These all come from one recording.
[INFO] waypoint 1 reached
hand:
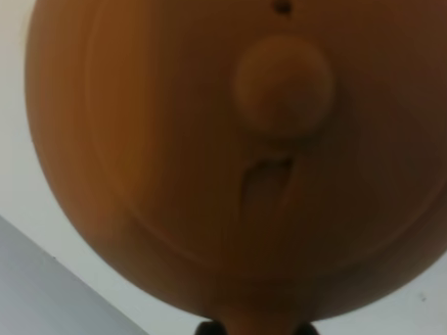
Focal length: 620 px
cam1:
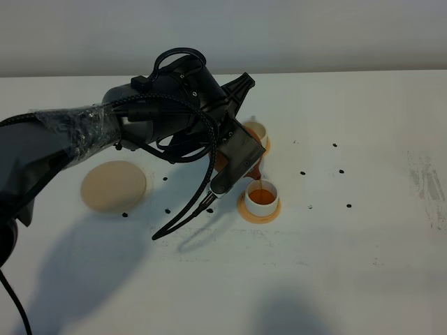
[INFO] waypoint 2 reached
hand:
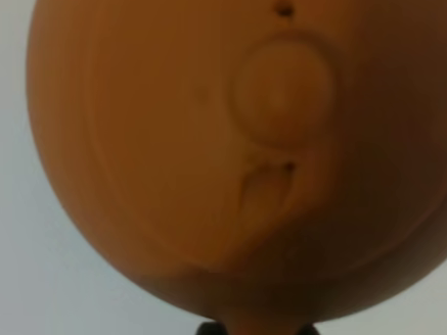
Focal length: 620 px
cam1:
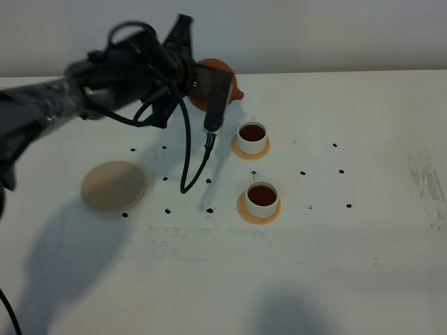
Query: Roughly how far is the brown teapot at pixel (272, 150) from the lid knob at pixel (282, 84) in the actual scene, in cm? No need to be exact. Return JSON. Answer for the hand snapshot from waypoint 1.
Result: {"result_cm": 1}
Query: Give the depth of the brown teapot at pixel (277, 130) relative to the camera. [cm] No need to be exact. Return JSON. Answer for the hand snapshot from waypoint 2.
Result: {"result_cm": 9}
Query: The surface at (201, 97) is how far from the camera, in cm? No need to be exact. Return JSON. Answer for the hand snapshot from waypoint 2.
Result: {"result_cm": 9}
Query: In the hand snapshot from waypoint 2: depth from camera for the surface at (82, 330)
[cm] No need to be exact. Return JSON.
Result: {"result_cm": 35}
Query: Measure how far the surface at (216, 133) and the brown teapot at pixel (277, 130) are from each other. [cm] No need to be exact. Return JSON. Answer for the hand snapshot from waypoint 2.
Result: {"result_cm": 1}
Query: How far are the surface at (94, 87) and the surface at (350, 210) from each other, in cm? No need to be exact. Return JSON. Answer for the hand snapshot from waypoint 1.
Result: {"result_cm": 4}
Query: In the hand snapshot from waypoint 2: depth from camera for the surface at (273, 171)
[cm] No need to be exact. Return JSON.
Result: {"result_cm": 9}
